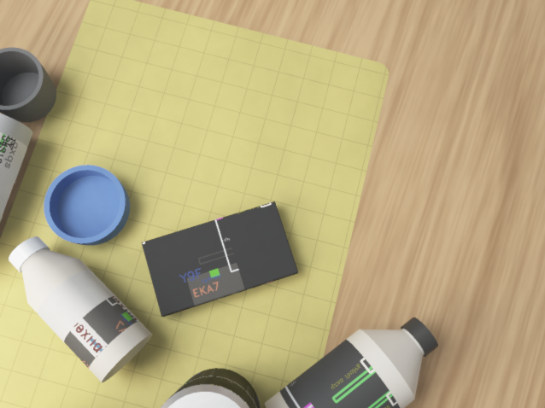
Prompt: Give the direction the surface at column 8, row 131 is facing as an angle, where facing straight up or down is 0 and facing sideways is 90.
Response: 57 degrees

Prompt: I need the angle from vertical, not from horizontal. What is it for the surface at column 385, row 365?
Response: 80 degrees

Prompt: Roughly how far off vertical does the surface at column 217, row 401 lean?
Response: 90 degrees

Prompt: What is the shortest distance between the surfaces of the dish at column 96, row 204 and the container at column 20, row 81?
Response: 65 mm

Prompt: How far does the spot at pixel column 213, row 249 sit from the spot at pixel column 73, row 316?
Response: 124 mm

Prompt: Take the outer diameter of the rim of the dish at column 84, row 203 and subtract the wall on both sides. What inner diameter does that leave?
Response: 61 mm

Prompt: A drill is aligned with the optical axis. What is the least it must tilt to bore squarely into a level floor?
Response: 12 degrees

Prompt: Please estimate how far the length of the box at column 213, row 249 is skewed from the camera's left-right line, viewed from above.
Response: 18 degrees

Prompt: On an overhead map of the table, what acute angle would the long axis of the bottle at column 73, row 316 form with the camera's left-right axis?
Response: 44 degrees

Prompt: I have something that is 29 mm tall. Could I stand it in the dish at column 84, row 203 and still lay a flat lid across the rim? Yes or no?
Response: no

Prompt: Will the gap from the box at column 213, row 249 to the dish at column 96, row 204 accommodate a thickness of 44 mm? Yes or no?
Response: no

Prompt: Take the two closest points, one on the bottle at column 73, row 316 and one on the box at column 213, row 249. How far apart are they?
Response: 15 mm

